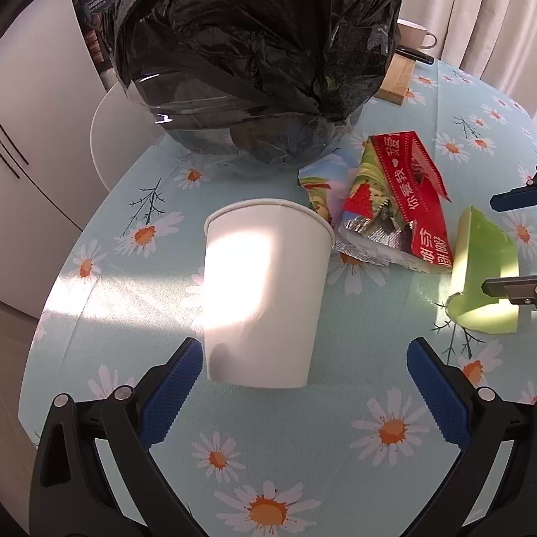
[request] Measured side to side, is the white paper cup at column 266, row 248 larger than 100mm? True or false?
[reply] false
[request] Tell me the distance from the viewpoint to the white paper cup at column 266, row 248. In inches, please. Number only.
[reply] 4.7
